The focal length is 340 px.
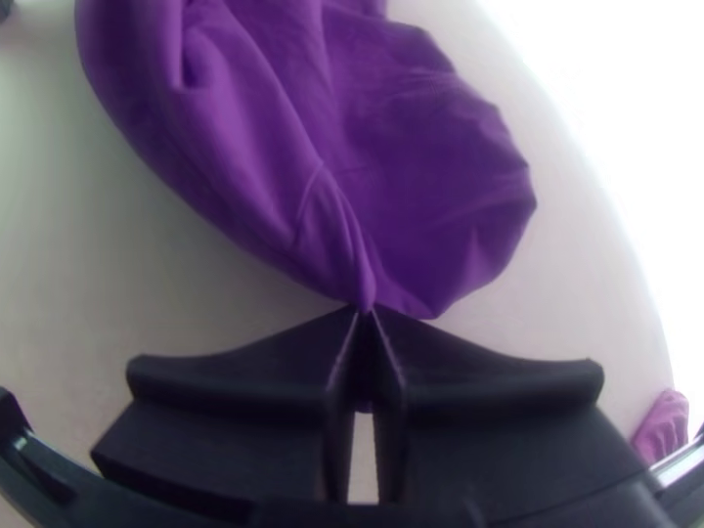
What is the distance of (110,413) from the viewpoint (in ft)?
0.432

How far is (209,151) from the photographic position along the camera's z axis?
0.119 meters

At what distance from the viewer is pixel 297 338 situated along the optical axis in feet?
0.229

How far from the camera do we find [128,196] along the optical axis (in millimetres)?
164

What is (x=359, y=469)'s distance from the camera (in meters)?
0.162

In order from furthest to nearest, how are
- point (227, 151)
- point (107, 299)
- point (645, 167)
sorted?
1. point (645, 167)
2. point (107, 299)
3. point (227, 151)

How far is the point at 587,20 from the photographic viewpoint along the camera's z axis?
36.4 centimetres

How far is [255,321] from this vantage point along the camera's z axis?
171 mm

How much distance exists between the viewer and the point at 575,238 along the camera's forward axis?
264mm

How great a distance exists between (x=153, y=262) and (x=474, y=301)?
0.648 ft

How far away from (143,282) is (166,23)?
0.440 ft

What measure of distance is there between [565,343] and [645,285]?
19.7cm

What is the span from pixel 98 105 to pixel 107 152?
4.6 cm

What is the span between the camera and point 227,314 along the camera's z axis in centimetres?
16.7

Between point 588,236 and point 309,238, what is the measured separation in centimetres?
28.8

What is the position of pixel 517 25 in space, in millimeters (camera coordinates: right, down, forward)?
(254, -359, 372)

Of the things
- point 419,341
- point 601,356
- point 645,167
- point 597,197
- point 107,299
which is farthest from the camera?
point 645,167

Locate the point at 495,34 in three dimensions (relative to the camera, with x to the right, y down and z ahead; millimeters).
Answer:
(186, -294, 332)

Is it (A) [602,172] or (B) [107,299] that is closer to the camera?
(B) [107,299]

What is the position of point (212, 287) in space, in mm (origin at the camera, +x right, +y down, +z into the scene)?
(-74, 14, 168)

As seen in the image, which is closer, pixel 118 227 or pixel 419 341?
pixel 419 341

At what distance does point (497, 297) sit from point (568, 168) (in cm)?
19.1
